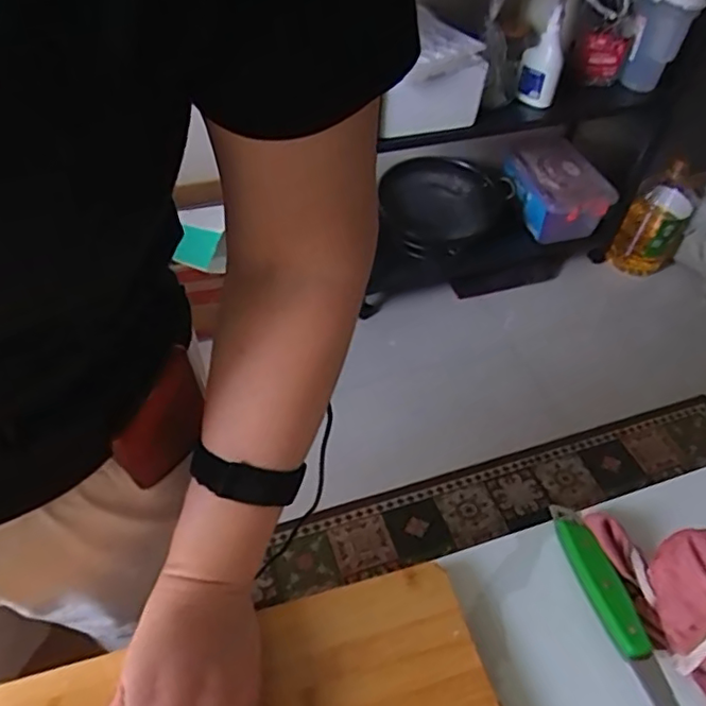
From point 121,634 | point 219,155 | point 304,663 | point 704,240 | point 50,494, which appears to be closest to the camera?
point 219,155

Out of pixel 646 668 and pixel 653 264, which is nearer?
pixel 646 668

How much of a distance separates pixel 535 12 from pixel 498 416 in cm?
96.1

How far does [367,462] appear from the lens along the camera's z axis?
179.5 centimetres

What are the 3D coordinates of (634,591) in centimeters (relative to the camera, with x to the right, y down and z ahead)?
(19.9, 16.9, 44.3)

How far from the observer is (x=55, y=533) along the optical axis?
0.357 metres

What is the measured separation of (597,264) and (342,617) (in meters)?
1.532

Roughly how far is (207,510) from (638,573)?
30.4cm

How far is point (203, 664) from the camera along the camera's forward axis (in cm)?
34.0

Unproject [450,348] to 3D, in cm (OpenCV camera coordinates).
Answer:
(27.0, -1.2, 172.1)

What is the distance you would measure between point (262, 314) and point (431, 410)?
4.706ft

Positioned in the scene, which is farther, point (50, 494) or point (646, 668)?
point (646, 668)

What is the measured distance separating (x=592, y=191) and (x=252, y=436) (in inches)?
57.19

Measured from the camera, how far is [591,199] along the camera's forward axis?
154.9cm

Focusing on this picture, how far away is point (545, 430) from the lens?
1617mm

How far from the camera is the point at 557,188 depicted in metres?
1.580

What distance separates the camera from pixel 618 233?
1675 millimetres

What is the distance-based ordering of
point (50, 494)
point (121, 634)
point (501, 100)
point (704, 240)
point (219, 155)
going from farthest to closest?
point (704, 240) → point (501, 100) → point (121, 634) → point (50, 494) → point (219, 155)

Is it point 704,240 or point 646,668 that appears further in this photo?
point 704,240

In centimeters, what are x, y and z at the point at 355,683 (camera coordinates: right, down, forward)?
(0.1, 20.4, 38.8)

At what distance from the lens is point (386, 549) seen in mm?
1273

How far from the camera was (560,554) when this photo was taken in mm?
471

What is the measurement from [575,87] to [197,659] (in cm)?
142.8
